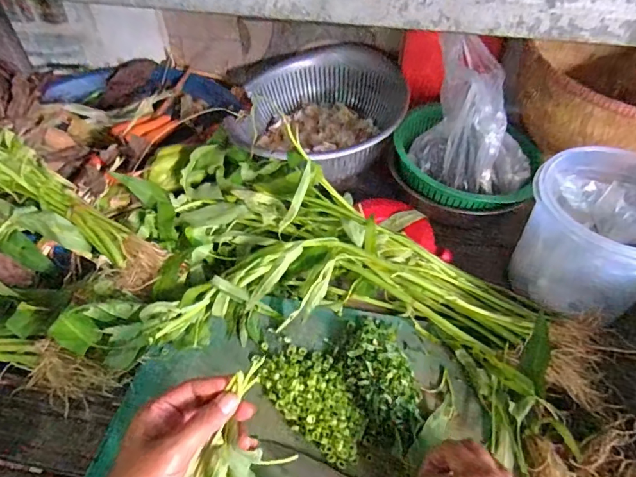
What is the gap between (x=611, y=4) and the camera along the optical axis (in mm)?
187

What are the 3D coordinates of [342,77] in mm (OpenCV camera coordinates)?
(46, -298, 811)

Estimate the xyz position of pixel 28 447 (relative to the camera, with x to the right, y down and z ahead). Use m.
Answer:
(-0.304, 0.219, 0.456)

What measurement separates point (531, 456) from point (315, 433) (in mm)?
217

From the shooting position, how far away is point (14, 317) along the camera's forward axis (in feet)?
1.54

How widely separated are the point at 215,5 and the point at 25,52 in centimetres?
86.9

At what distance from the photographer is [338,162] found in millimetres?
661

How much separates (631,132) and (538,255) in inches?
7.29

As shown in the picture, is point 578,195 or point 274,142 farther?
point 274,142

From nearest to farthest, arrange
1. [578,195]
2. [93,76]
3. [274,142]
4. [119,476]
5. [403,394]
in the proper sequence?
[119,476]
[403,394]
[578,195]
[274,142]
[93,76]

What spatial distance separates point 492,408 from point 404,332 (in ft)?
0.41

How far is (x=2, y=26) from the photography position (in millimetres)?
810

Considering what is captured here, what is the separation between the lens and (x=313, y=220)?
1.981 ft

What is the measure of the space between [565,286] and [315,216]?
0.33 meters

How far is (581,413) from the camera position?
47.2cm

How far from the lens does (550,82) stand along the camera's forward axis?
22.40 inches

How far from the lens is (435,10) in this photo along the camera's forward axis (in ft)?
0.65

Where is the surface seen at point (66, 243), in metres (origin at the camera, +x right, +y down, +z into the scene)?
(-0.321, 0.006, 0.556)

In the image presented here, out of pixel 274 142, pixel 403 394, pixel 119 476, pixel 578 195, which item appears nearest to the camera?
pixel 119 476

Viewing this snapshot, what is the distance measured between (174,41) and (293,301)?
613mm

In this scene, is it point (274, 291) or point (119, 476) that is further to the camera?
point (274, 291)

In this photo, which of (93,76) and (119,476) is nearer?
(119,476)

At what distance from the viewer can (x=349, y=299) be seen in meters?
0.57
